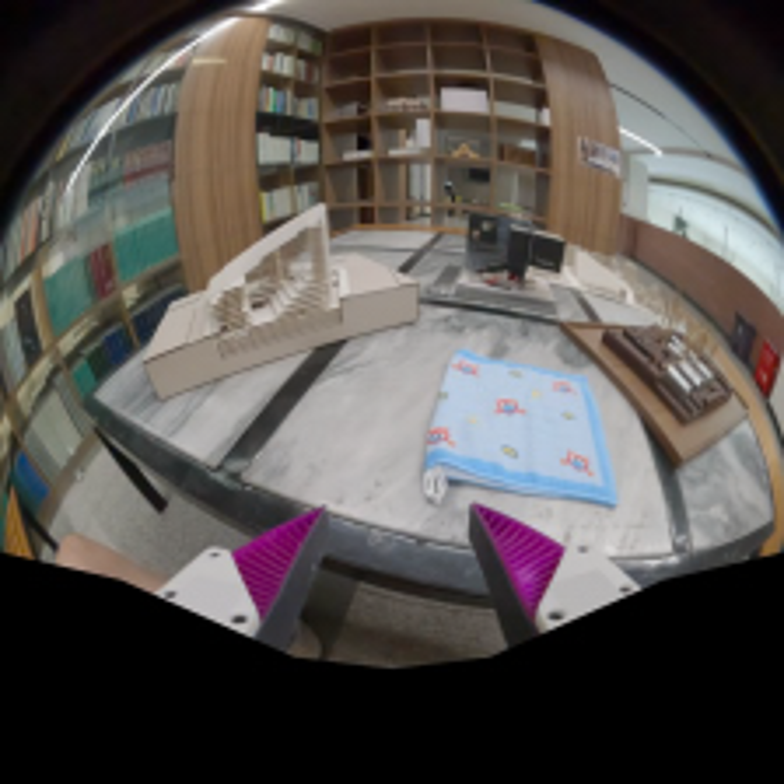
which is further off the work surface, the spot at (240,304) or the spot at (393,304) spot at (240,304)
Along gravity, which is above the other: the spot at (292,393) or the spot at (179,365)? spot at (179,365)
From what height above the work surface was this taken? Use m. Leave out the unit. 0.286
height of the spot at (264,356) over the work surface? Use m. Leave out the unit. 0.016
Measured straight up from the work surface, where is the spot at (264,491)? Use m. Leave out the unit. 0.000
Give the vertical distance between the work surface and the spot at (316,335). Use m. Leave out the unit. 0.027
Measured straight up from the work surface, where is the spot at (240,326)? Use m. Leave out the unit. 0.085
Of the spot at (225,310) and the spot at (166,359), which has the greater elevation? spot at (225,310)
